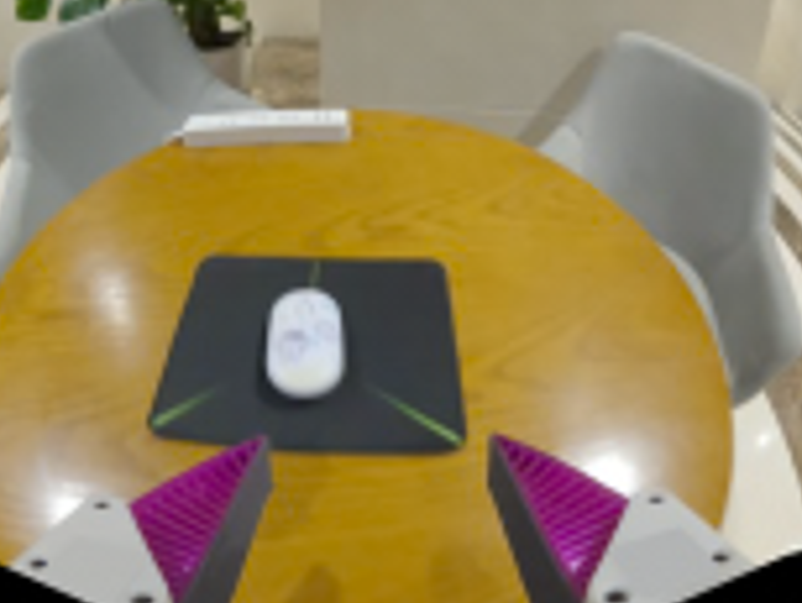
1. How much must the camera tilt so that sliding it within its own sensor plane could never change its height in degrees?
41 deg
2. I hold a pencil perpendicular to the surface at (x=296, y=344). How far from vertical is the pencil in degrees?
5 deg
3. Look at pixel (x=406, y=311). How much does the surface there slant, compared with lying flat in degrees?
2 deg
